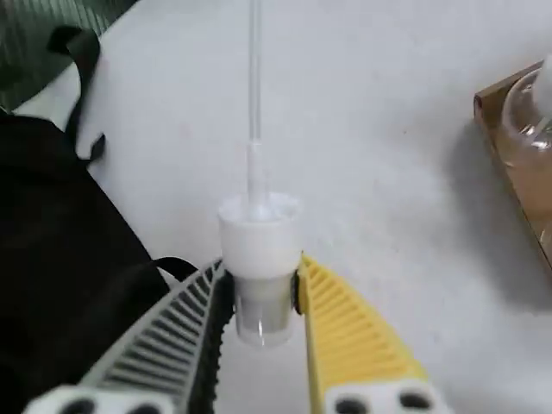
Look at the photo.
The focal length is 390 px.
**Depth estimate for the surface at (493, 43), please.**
29.7 cm

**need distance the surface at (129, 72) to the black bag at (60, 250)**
21.5 cm

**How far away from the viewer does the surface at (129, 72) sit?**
45.6 cm

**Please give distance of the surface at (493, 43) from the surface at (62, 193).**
43.1 cm

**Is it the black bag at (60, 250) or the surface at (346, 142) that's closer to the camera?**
the surface at (346, 142)

